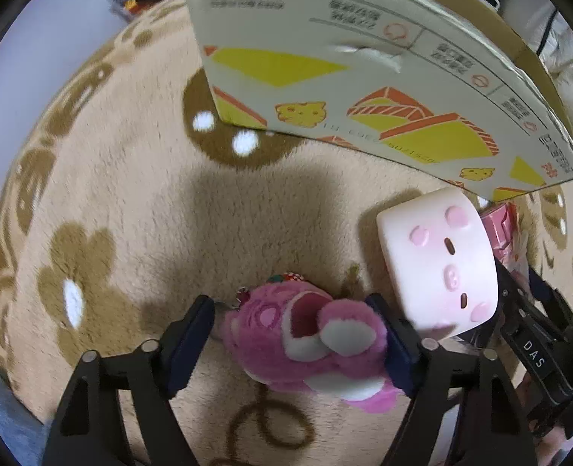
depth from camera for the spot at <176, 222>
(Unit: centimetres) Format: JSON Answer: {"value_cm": 12.8}
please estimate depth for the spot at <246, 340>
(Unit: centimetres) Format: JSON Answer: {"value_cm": 8.7}
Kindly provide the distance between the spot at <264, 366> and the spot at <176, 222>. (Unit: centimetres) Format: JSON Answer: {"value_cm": 9.4}
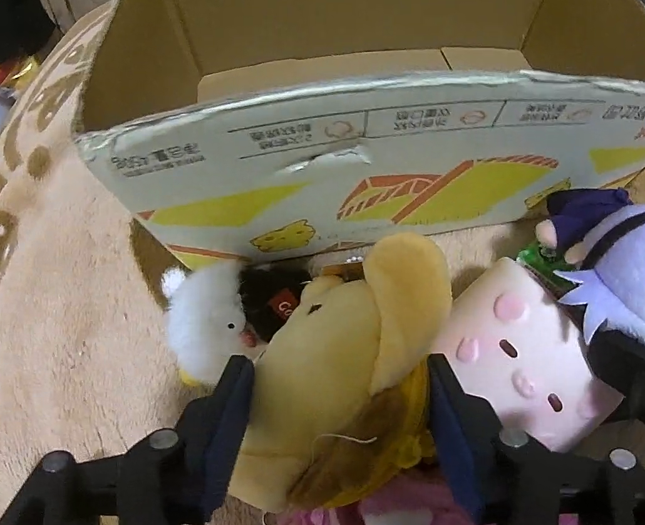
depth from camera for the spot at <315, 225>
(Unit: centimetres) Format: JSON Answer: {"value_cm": 15.1}
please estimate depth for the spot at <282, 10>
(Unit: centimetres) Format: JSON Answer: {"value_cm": 19.0}
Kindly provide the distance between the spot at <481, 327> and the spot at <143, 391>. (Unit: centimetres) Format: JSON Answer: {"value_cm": 15.7}
